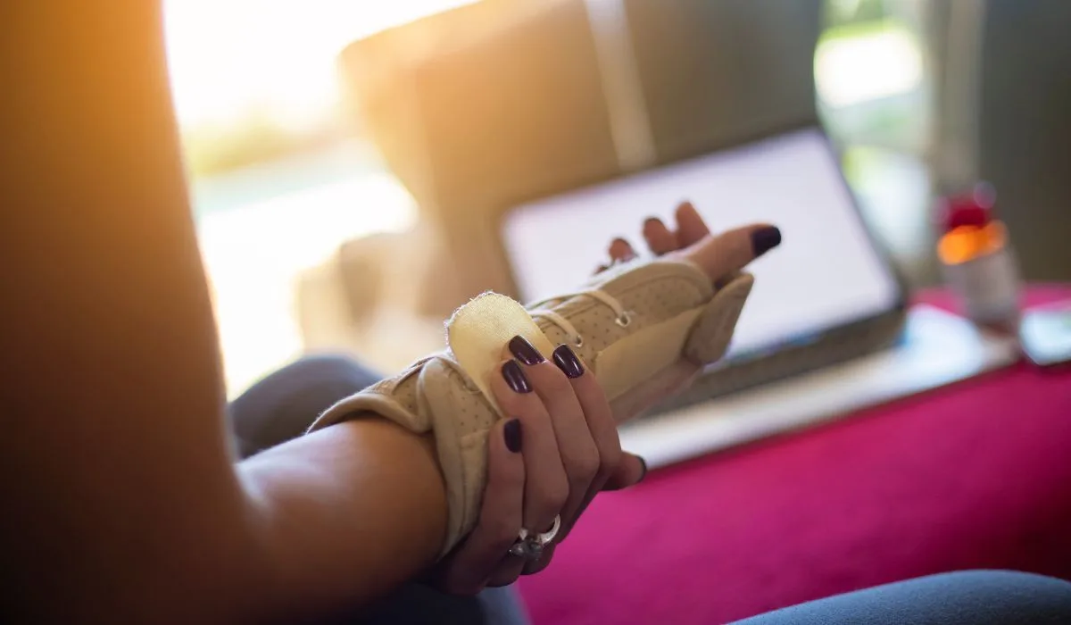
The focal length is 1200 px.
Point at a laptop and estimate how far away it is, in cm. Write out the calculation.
Location: (730, 192)
Edge pixels: (505, 208), (904, 288)
Apparent span = sqrt((904 - 505)^2 + (288 - 208)^2) = 407 px
True span ≈ 27.0 cm
Distance = focal length * true span / apparent span = 1200 * 27.0 / 407 = 79.6 cm
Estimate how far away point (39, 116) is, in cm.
30.1
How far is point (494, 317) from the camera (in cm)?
44.8
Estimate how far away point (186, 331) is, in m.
0.322
